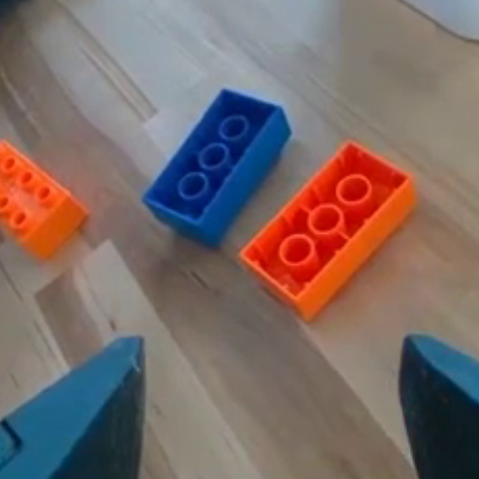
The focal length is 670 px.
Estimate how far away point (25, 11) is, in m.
0.43
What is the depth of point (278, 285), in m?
0.25
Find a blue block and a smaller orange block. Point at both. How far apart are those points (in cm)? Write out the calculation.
Blue block: at (214, 173), depth ≈ 28.6 cm
Smaller orange block: at (34, 208), depth ≈ 31.1 cm
Difference in the image plane ≈ 8.5 cm
Depth difference = 31.1 − 28.6 = 2.5 cm
Total distance = √(difference in the image plane² + depth difference²) = √(8.5² + 2.5²) = 8.9 cm
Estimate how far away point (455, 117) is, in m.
0.28
